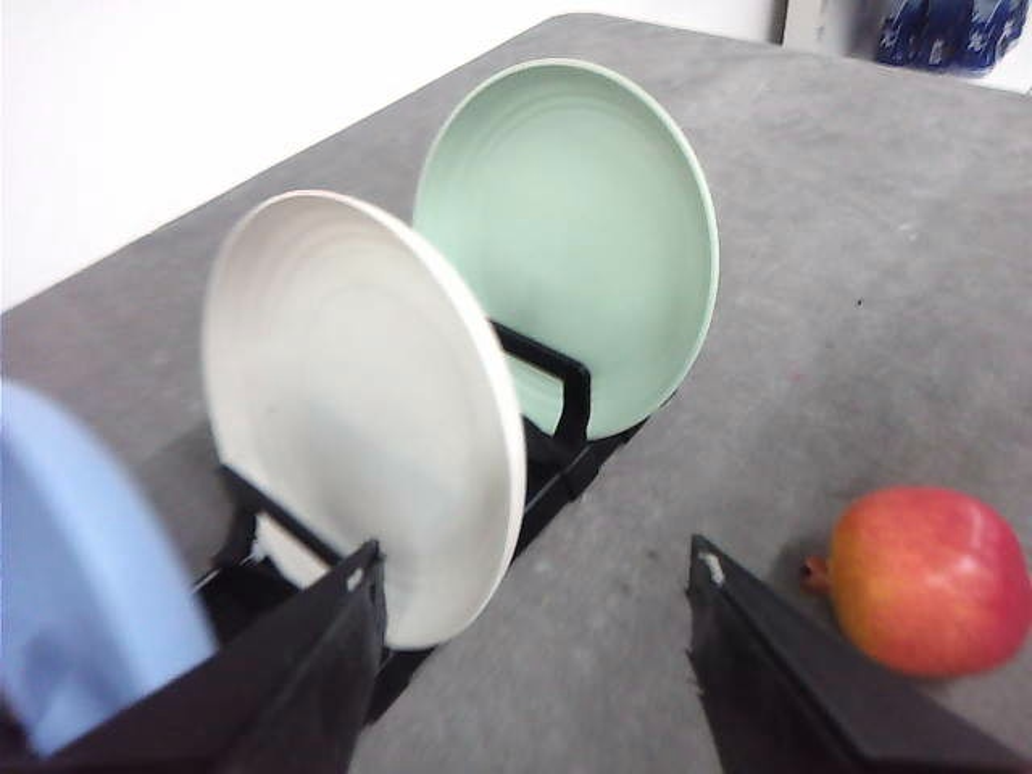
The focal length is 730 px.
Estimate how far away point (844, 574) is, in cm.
32.3
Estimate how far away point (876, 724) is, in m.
0.075
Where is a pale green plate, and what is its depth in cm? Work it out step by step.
Position in the image: (565, 197)
Endpoints: (475, 90), (695, 356)
Size in pixels = √((695 - 475)² + (356 - 90)²) = 345 px
Physical size ≈ 19.3 cm
Distance = focal length × physical size / size in pixels = 730 × 19.3 / 345 = 40.8 cm
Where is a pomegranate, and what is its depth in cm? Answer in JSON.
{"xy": [926, 581], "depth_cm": 29.6}
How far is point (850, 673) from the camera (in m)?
0.085
